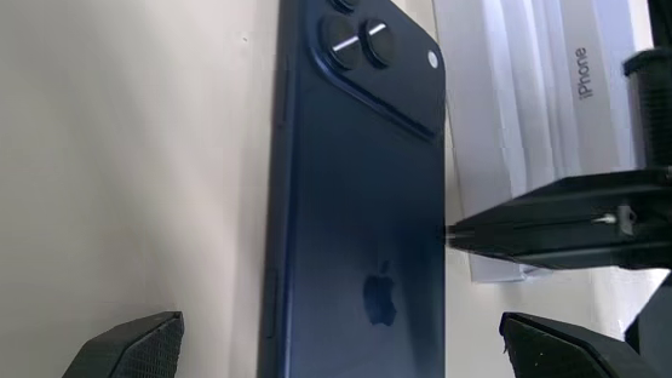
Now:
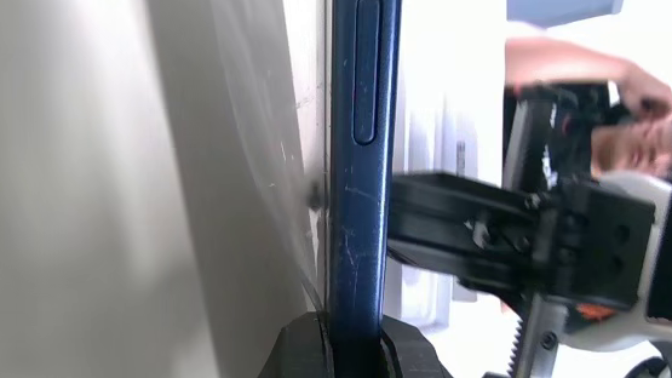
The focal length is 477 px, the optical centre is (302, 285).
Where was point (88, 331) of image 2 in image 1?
[259, 321]
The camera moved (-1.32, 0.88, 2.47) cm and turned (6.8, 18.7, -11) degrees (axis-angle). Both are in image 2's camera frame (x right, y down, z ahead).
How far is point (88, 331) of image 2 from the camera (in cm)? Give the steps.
In image 1: (259, 321)
Lens distortion: small
Without the rotation = (259, 321) rotated by (-6.8, -18.7, 11) degrees = (77, 359)
Shift in y = 359 − 331 = 28 px
Pixels from centre = 359 − 285 = 74 px
Depth = (focal length × move down − pixels from centre × move ahead) / shift = (477 × 0.88 − 74 × 2.47) / 28 = (419.76 − 182.78) / 28 = 236.98 / 28 = 8.5 cm
